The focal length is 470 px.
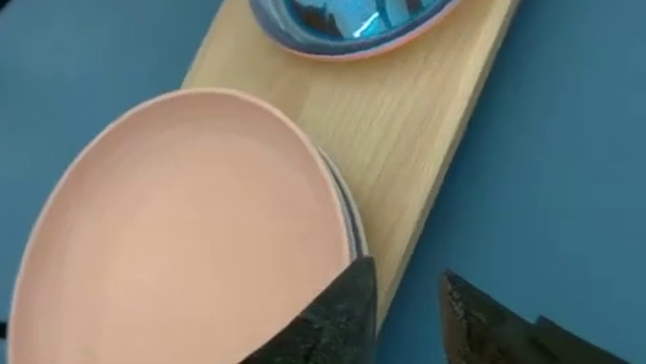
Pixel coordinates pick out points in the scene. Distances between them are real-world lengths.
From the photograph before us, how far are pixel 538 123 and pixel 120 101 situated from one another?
1.107 ft

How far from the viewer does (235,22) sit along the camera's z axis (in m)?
0.323

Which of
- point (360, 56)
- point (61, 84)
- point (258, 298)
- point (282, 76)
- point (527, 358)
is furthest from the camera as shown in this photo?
point (61, 84)

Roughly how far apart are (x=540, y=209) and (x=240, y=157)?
0.157 metres

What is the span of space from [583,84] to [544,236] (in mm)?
88

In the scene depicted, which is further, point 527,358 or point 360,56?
point 360,56

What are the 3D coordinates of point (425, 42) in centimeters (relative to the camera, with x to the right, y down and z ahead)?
(5.5, -7.5, 25.0)

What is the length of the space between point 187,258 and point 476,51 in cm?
18.5

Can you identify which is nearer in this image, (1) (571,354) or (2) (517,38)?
(1) (571,354)

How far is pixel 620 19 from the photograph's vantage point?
24.8 centimetres

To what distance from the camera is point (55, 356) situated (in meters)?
0.241

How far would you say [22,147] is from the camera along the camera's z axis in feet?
1.514

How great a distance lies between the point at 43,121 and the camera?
45.7 centimetres

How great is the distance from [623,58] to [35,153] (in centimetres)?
47.8

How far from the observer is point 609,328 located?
209 millimetres

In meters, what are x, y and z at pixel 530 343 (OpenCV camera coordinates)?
(0.030, 0.023, 0.064)

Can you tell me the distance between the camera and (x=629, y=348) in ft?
0.667

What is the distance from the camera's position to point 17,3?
546mm

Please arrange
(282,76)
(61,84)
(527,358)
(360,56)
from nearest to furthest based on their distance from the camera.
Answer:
(527,358), (360,56), (282,76), (61,84)

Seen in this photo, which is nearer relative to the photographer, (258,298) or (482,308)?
(482,308)

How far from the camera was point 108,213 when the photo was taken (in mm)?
261

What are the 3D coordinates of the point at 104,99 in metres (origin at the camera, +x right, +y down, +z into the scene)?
(-0.192, -0.072, 0.424)
